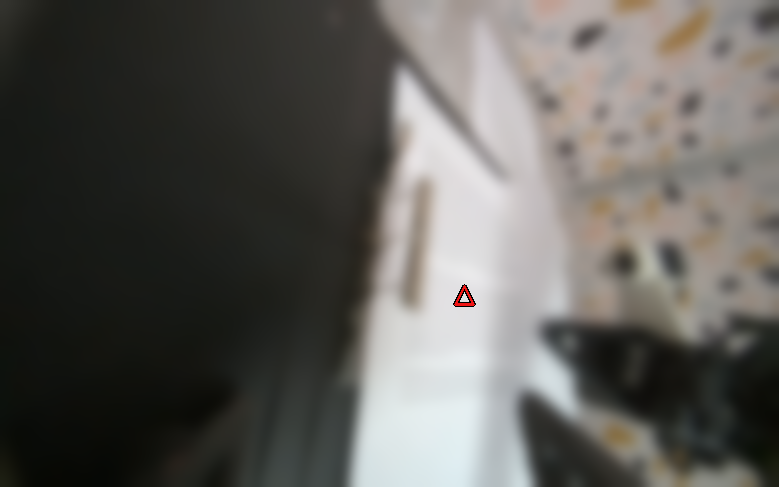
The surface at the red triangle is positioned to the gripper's right.
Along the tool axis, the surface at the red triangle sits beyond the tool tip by 117 millimeters.
